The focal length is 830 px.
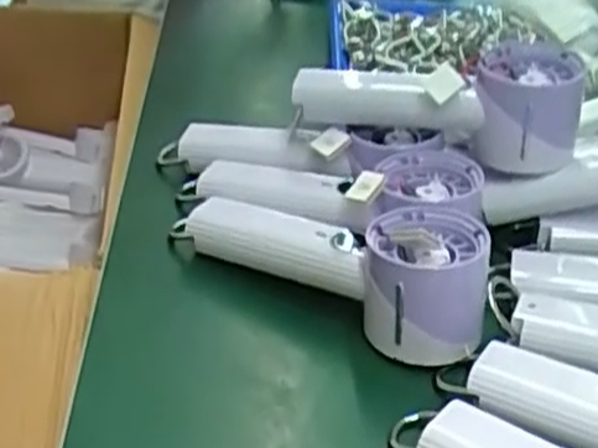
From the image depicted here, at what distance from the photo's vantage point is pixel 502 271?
0.474m

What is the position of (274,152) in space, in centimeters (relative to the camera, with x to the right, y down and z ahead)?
(-1.6, -4.6, 53.7)

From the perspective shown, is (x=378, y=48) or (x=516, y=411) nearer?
(x=516, y=411)

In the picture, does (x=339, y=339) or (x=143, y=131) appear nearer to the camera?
(x=339, y=339)

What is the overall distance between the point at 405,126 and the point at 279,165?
0.085 metres

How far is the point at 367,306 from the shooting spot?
43.8cm

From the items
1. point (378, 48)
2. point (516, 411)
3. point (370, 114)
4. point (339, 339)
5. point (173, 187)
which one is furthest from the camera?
point (378, 48)

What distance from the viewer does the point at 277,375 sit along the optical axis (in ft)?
1.363

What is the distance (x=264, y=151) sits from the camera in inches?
21.24

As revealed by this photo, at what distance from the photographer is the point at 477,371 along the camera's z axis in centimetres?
40.2

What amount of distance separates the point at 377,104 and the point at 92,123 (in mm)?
455

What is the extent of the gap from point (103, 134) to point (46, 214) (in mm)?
151

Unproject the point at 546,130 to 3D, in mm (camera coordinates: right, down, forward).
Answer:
(146, -55, 487)

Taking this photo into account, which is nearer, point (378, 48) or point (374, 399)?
point (374, 399)

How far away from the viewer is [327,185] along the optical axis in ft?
1.650

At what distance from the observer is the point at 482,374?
401mm

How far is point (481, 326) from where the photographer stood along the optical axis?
440mm

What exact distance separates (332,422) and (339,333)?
6.5cm

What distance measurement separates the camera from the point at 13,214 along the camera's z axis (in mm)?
804

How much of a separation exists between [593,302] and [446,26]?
360 mm

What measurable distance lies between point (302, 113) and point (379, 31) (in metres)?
0.227

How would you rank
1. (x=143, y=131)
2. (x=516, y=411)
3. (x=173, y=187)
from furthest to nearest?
(x=143, y=131) > (x=173, y=187) > (x=516, y=411)

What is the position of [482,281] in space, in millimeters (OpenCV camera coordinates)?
(93, 29, 419)
